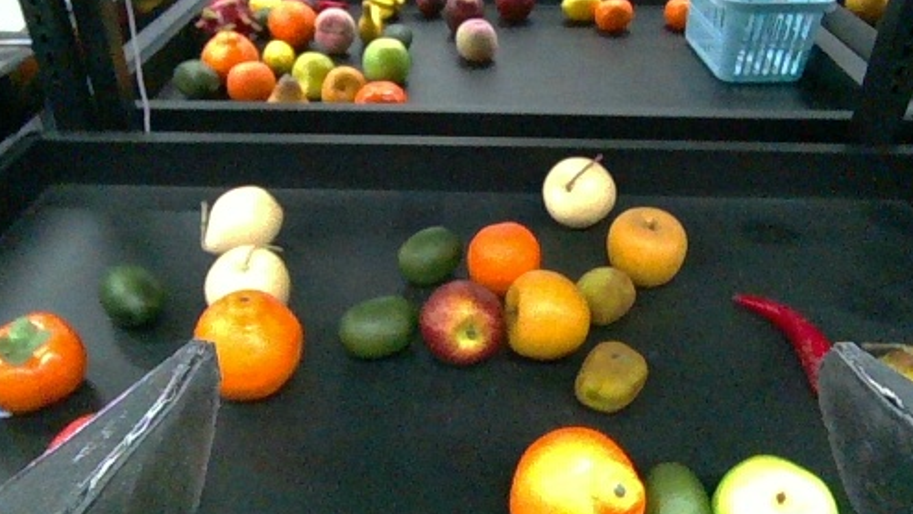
Estimate, in the real 3D scene, the distance from the green lime at (376, 328) to the red apple at (462, 320).

approx 3.3 inches

The red apple at (462, 320) width?

3.1 inches or so.

